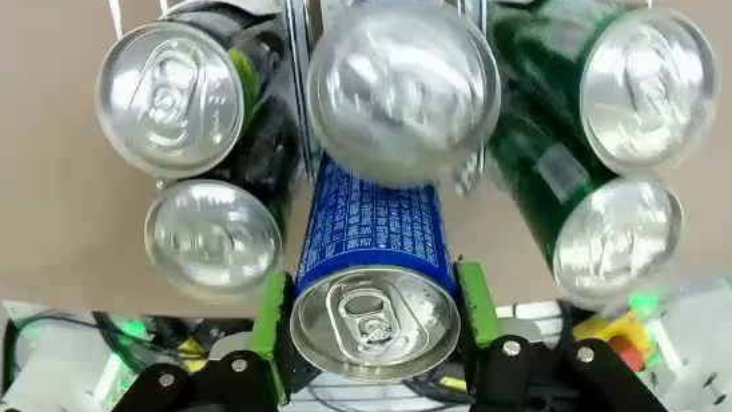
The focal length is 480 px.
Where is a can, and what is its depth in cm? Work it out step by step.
Position in the image: (374, 317)
Edges: (301, 259), (456, 291)
Span in the image = √((456 - 301)² + (291 - 259)²) = 158 px
Actual span ≈ 4.5 cm
Distance from the camera = focal length × actual span / span in the image = 480 × 4.5 / 158 = 13.7 cm
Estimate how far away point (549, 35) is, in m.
0.149
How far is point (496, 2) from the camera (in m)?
0.227
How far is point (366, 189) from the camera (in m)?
0.162
